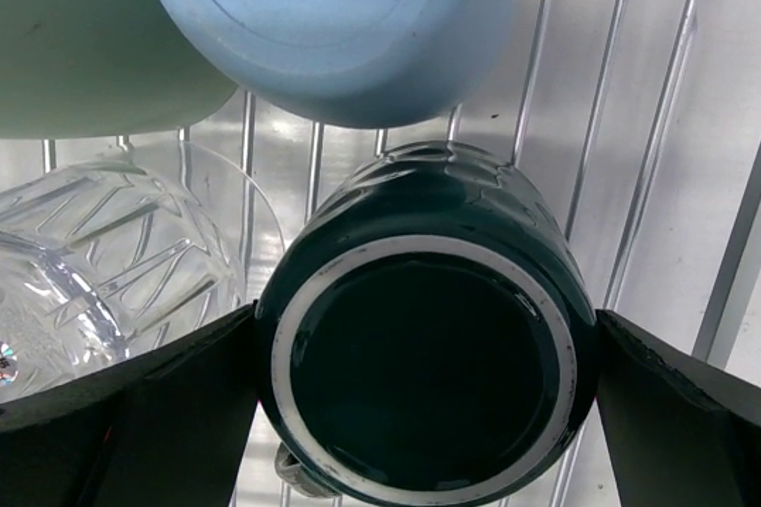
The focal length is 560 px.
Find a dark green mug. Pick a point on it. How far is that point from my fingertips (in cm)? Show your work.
Where the fingertips would meet: at (428, 318), depth ≈ 14.9 cm
Dark green mug: at (429, 340), depth ≈ 11.9 cm
Ahead = object depth − fingertip depth = 11.9 − 14.9 = -3.0 cm
Right of the fingertips ≈ 0.1 cm
Down from the fingertips ≈ 0.1 cm
Straight-line distance = √(ahead² + right² + down²) = √((-3.0)² + 0.1² + 0.1²) = 3.0 cm
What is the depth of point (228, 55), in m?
0.085
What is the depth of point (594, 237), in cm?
25.1
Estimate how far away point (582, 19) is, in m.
0.222
